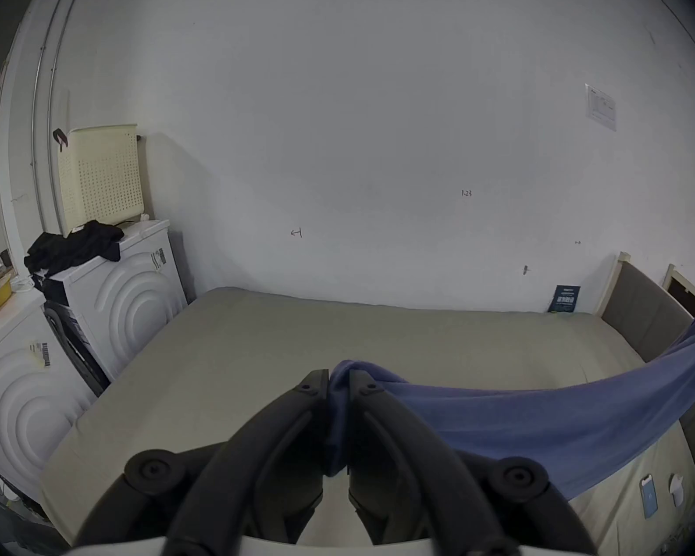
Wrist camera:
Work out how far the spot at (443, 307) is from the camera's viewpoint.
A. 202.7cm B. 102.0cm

B. 102.0cm

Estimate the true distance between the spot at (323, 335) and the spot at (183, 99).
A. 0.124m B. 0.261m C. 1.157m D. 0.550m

C. 1.157m

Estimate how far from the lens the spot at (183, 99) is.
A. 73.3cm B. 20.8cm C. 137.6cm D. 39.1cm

A. 73.3cm

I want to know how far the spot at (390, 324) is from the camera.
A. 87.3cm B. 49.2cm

A. 87.3cm

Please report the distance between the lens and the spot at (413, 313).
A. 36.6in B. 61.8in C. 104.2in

A. 36.6in

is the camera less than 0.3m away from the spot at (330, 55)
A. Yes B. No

B. No

